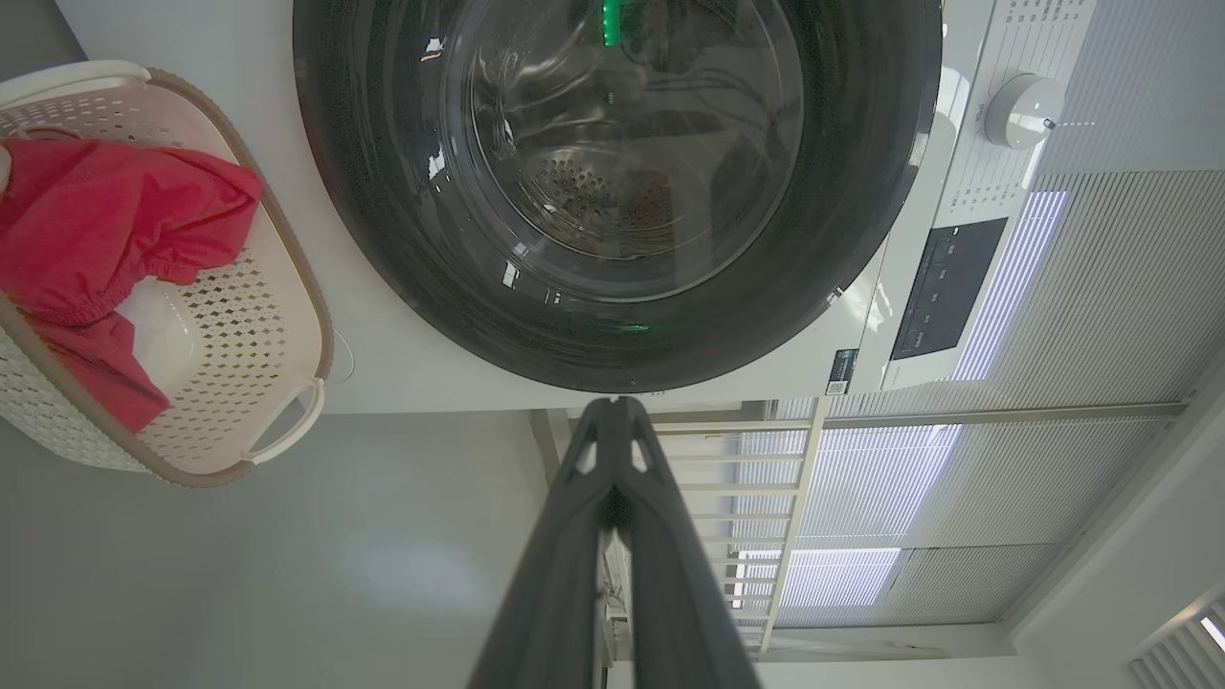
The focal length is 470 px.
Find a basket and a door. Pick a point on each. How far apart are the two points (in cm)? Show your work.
Basket: pixel (287, 316), depth ≈ 46.5 cm
Door: pixel (382, 238), depth ≈ 40.0 cm
Offset across the image ≈ 14.3 cm
Depth offset = 46.5 - 40.0 = 6.5 cm
Straight-line distance = √(offset across the image² + depth offset²) = √(14.3² + 6.5²) = 15.7 cm
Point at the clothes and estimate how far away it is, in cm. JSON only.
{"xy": [86, 221], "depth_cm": 29.0}
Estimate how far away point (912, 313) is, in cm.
47.3
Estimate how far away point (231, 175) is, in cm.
38.0
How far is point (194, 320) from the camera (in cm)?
45.4
